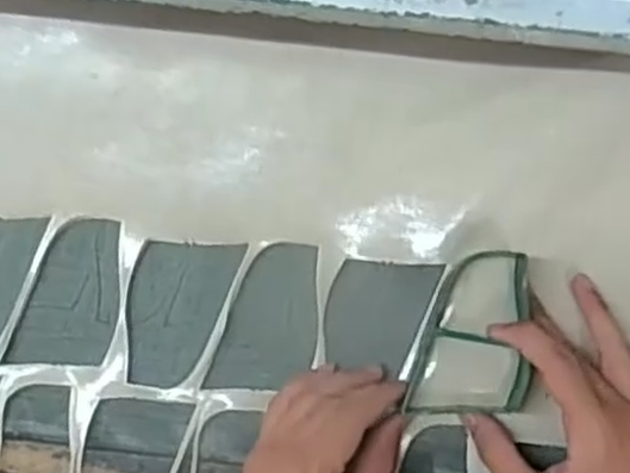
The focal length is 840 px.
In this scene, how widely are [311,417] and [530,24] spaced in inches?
9.20

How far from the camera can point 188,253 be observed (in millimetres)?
509

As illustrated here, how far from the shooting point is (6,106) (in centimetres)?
52.0

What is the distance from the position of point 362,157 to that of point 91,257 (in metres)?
0.18

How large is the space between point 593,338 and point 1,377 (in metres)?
0.35

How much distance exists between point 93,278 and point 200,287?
0.07m

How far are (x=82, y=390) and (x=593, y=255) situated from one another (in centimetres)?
31.4

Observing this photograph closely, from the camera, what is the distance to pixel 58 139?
20.26 inches

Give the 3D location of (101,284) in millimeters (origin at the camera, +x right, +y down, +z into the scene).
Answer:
(-130, 29, 511)

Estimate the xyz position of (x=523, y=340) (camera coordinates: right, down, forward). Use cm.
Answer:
(11.3, 5.6, 46.0)

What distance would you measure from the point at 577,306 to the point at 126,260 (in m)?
0.27

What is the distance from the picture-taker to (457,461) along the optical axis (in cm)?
49.7

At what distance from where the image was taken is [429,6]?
42.4cm

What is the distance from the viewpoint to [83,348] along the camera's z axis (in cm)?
50.9

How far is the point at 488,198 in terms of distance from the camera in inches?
19.97

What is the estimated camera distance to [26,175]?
51.4cm

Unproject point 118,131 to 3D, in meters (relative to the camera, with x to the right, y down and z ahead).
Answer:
(-0.121, -0.064, 0.513)

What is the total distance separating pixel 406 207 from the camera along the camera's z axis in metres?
0.51
